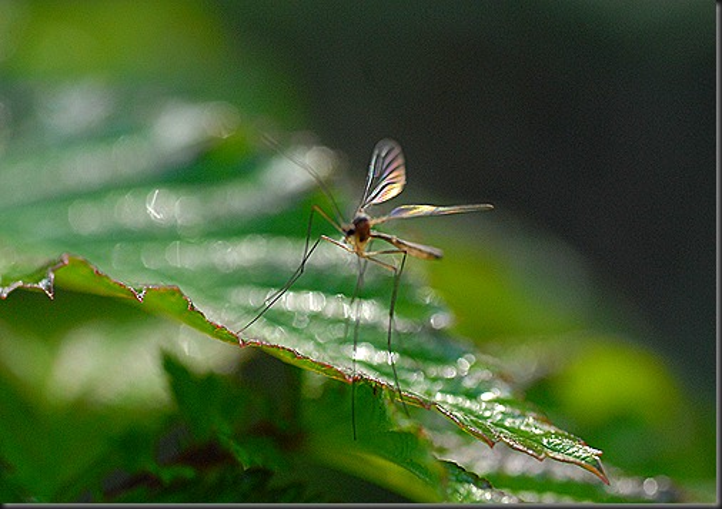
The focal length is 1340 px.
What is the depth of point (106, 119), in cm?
14.4
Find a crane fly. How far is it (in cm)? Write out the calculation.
Location: (364, 235)
Endpoints: (353, 415), (401, 153)
Size in the image = sqrt((401 - 353)^2 + (415 - 153)^2) = 266 px
Actual size ≈ 2.1 cm
Depth = focal length * actual size / size in the image = 1340 * 2.1 / 266 = 10.6 cm
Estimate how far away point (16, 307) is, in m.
0.129
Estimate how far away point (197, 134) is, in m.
0.134
